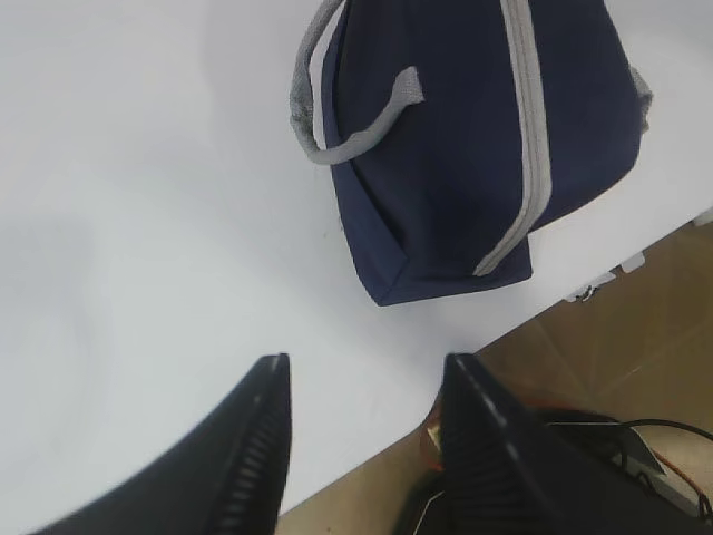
- the spot at pixel x=517, y=496 vs the spot at pixel x=540, y=303 nearer camera: The spot at pixel x=517, y=496.
- the spot at pixel x=402, y=389 depth estimate: 42.7 cm.
- depth of the spot at pixel x=99, y=233: 46.2 cm.
- nearest to cam (the spot at pixel x=240, y=79|the spot at pixel x=474, y=342): The spot at pixel x=474, y=342.
- Euclidean the spot at pixel x=99, y=233–the spot at pixel x=402, y=389: 28.1 cm.
- the spot at pixel x=540, y=303 / the spot at pixel x=240, y=79 distance: 33.3 cm.
- camera-to-spot at pixel x=664, y=133 distance: 49.8 cm.
